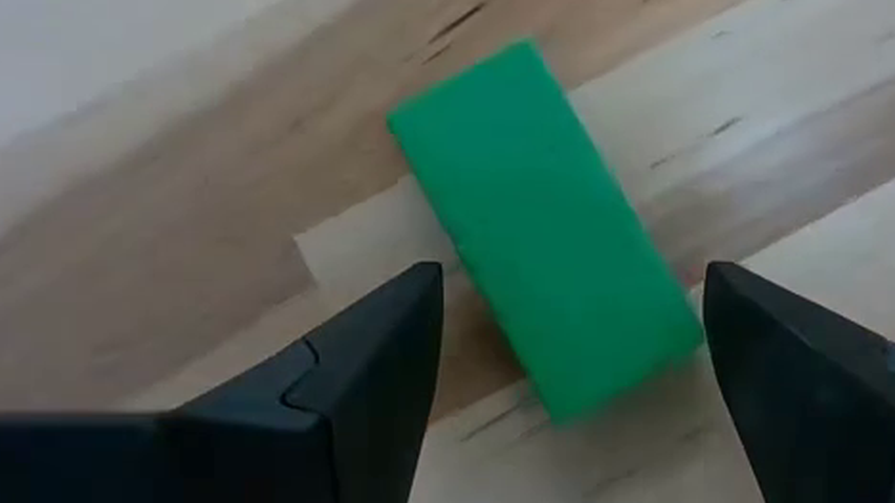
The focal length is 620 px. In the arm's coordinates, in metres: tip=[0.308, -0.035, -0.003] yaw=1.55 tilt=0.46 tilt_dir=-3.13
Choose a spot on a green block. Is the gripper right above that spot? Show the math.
Green block: pixel (549, 226)
Where the gripper would land: (581, 293)
Offset right in the image: about -0.005 m
Offset up in the image: about 0.012 m
Image right, in the arm's axes = (cos(yaw), sin(yaw)) = (cos(1.55), sin(1.55)) = (0.021, 1.000)
Image up, in the arm's axes = (-sin(yaw), cos(yaw)) = (-1.000, 0.021)
Move = offset right * image right + offset up * image up = -0.005 * (0.021, 1.000) + 0.012 * (-1.000, 0.021) = (-0.012, -0.005) m
New position = tip + move = (0.308, -0.035) + (-0.012, -0.005) = (0.296, -0.040) m
Length of the move = sqrt((-0.012)^2 + (-0.005)^2) = 0.013 m
Lined up (within 0.02 m)? 0.013 < 0.02, so yes
